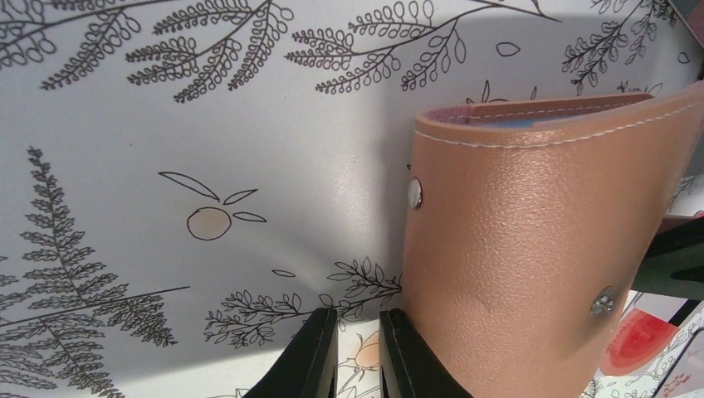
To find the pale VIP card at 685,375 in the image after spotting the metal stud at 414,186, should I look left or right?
right

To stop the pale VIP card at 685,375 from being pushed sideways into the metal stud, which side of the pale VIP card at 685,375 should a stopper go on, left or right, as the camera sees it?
left

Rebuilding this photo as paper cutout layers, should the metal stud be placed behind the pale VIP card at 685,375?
no

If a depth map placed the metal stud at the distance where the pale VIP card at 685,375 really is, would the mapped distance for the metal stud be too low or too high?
too high

